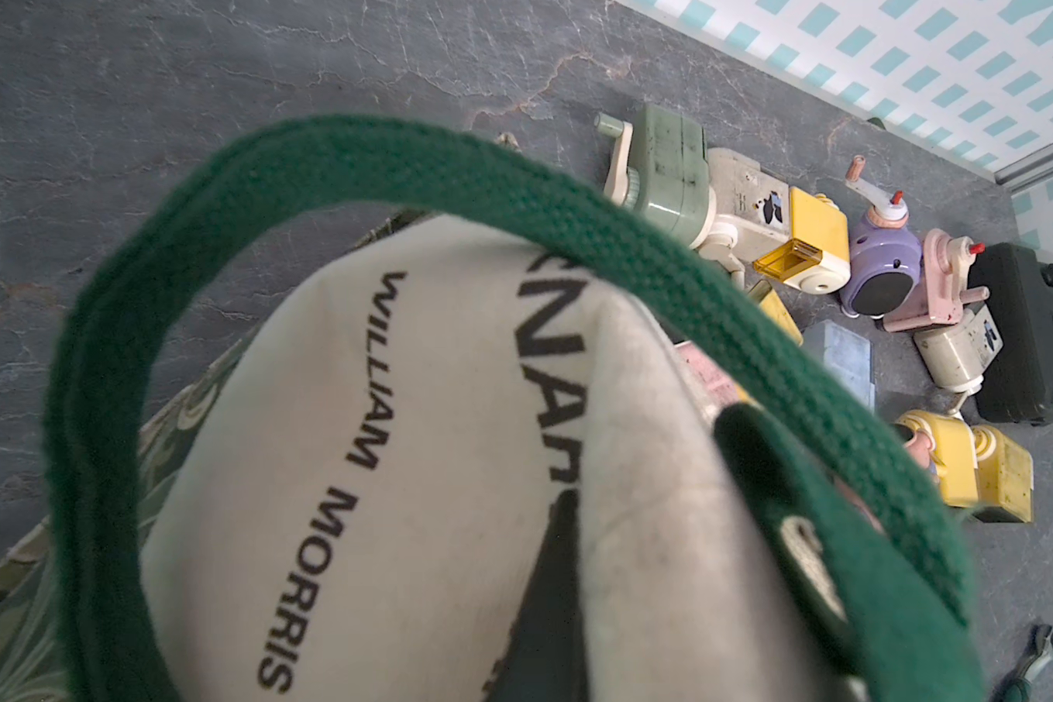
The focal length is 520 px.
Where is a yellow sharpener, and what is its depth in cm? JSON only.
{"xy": [806, 263], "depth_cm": 44.7}
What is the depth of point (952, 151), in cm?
71.3
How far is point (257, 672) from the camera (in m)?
0.10
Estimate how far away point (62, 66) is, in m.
0.26
